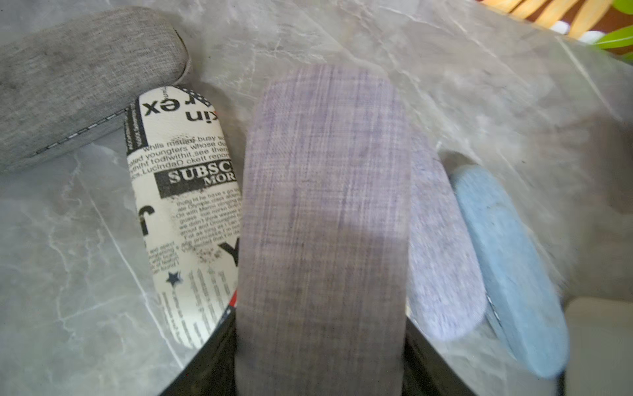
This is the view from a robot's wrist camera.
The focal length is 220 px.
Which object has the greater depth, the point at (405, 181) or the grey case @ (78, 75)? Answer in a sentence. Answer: The grey case @ (78, 75) sits farther back.
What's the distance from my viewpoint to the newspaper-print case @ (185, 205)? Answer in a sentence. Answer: The camera is 5.3 inches from the newspaper-print case @ (185, 205).
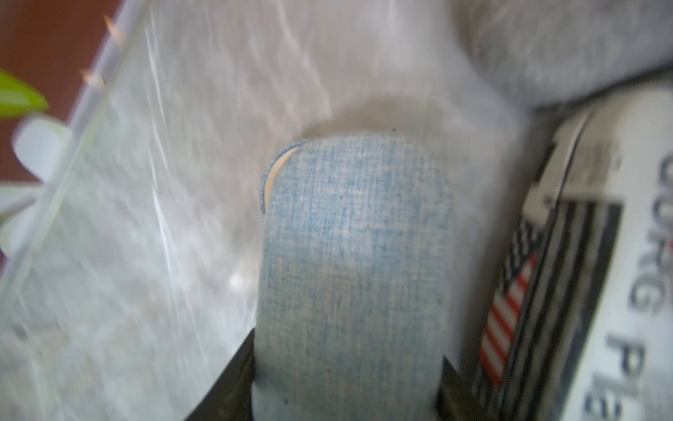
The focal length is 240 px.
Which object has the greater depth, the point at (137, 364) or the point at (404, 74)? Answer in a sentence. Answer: The point at (137, 364) sits farther back.
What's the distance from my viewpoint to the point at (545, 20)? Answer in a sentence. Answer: The camera is 2.8 inches from the point at (545, 20).
